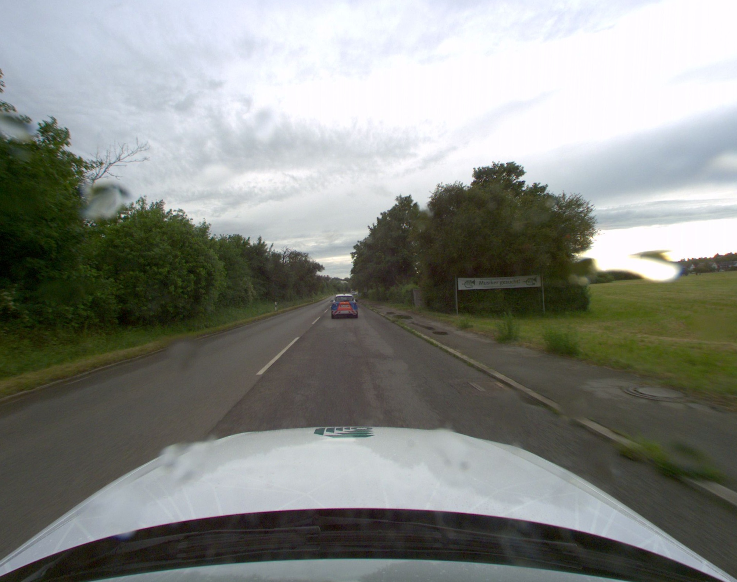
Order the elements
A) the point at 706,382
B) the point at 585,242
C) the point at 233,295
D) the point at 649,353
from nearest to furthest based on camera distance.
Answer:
the point at 706,382, the point at 649,353, the point at 585,242, the point at 233,295

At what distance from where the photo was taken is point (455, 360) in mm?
8394

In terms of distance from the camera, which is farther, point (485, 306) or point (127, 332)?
point (485, 306)

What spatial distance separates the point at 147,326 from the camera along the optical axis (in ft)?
54.7

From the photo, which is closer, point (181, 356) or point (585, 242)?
point (181, 356)

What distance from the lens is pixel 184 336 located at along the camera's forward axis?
14843 millimetres

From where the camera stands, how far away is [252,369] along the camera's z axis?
7.42 metres

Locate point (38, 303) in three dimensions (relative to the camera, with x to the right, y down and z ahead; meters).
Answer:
(-10.86, 0.42, 10.81)

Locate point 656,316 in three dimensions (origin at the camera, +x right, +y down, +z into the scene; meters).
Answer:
(14.13, 1.25, 18.96)

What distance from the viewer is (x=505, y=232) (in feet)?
67.6

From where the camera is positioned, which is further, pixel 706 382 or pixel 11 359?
pixel 11 359

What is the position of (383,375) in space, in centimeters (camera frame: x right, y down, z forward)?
(26, 160, 686)

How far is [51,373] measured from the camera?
7.22 metres

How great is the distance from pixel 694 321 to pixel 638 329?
123 inches

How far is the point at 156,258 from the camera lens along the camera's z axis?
15.2 m

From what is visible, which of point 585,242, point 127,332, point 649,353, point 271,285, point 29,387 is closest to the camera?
point 29,387

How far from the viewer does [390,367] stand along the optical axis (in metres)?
7.53

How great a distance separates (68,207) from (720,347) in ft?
63.8

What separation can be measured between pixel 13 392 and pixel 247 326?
15.0 metres

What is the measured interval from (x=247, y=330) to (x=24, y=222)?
10160mm

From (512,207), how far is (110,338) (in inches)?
844

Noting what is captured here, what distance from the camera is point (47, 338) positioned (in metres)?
10.4

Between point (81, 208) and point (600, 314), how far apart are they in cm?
2402
